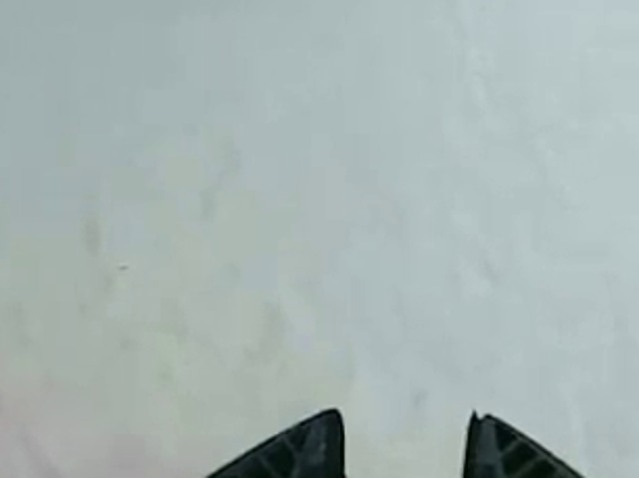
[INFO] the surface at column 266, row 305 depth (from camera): 231 mm
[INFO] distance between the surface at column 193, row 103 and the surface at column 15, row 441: 109 mm
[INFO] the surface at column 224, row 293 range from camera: 234 mm
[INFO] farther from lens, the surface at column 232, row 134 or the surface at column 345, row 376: the surface at column 232, row 134
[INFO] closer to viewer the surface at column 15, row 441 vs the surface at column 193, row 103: the surface at column 15, row 441
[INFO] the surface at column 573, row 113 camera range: 271 mm
